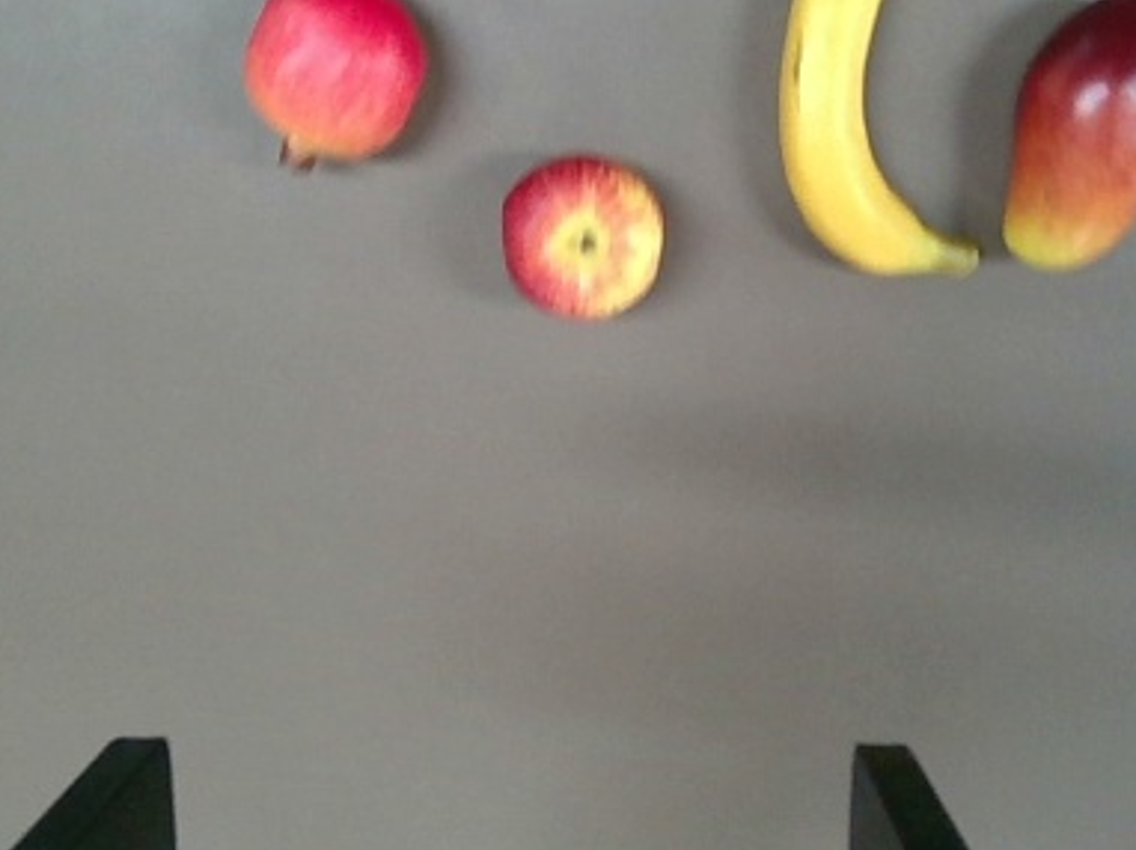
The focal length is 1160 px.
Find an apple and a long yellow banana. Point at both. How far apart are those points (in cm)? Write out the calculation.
Apple: at (584, 224), depth ~ 49.2 cm
Long yellow banana: at (854, 209), depth ~ 51.2 cm
Offset across the image ~ 12.1 cm
Depth offset = 51.2 - 49.2 = 2.0 cm
Total distance = sqrt(offset across the image**2 + depth offset**2) = sqrt(12.1**2 + 2.0**2) = 12.3 cm
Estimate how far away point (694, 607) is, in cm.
59.8
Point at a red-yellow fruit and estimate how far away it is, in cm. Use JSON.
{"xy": [1098, 102], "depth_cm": 48.0}
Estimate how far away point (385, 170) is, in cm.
55.2
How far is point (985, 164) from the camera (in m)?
0.542
